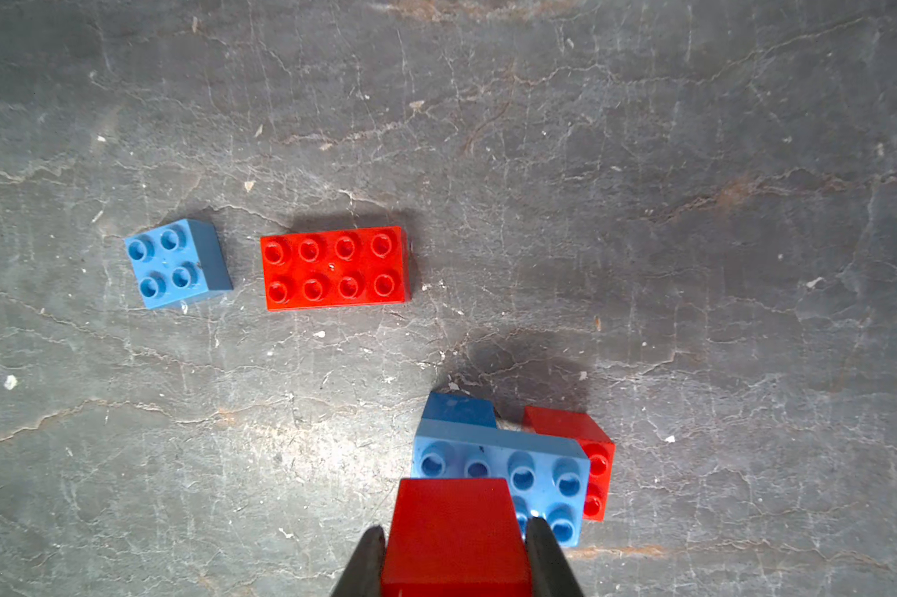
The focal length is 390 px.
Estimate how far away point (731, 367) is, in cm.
19.0
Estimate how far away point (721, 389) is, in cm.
19.1
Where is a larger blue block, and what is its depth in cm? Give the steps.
Position in the image: (449, 407)
Edges: (425, 404), (494, 413)
Apparent span = √((494 − 425)² + (413 − 404)²) = 70 px
Actual span ≈ 3.2 cm
Depth = focal length × actual span / apparent span = 390 × 3.2 / 70 = 17.8 cm
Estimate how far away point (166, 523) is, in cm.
21.4
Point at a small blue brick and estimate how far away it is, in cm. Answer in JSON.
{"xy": [174, 254], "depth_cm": 17.8}
